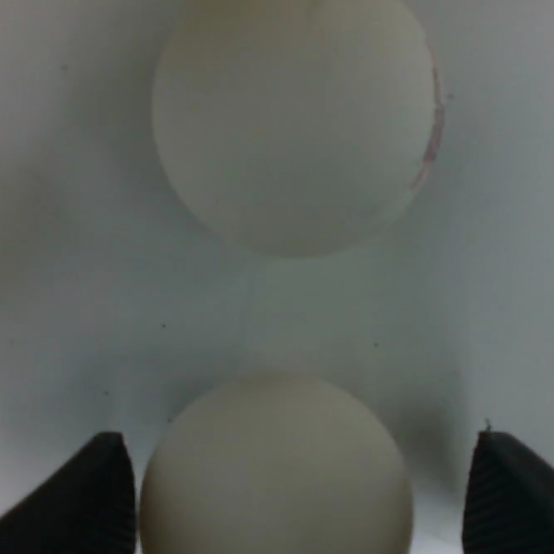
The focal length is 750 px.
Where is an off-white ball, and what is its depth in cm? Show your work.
Pixel: (277, 505)
Edges: (144, 482), (408, 482)
Span in pixels = 408 − 144 = 264 px
Actual span ≈ 3.7 cm
Distance = focal length × actual span ÷ span in pixels = 750 × 3.7 ÷ 264 = 10.5 cm
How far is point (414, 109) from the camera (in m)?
0.094
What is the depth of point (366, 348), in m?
0.133
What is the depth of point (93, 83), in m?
0.135
